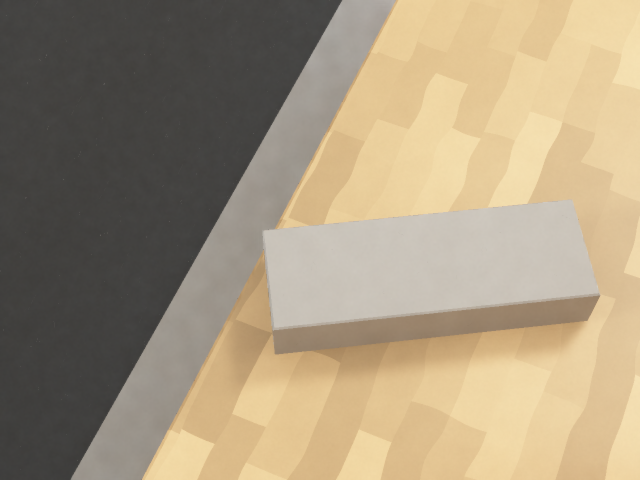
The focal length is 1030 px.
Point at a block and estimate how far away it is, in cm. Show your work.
Position in the image: (427, 276)
Endpoints: (268, 292), (589, 258)
Size in the image = √((589 − 268)² + (292 − 258)²) = 323 px
True size ≈ 16.7 cm
Depth = focal length × true size / size in the image = 1030 × 16.7 / 323 = 53.3 cm
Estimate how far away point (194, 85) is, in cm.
129.0
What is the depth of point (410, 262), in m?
0.531
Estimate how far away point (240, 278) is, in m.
1.518
